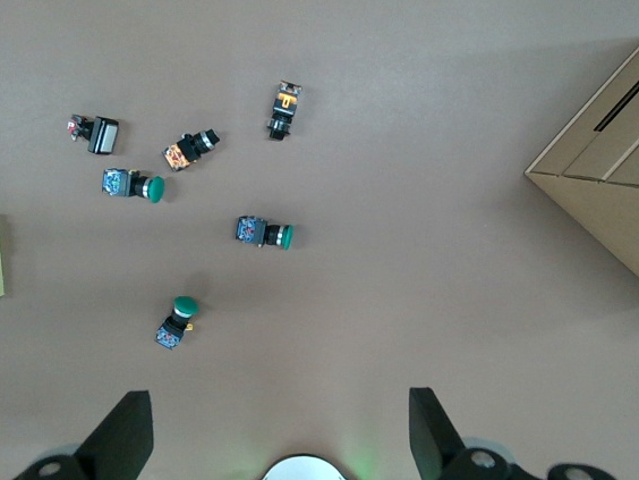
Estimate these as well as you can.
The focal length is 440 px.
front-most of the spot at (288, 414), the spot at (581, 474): spot at (581, 474)
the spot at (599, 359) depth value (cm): 70.7
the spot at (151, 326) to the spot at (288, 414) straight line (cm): 26.4
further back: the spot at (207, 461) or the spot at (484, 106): spot at (207, 461)
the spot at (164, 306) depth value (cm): 67.4
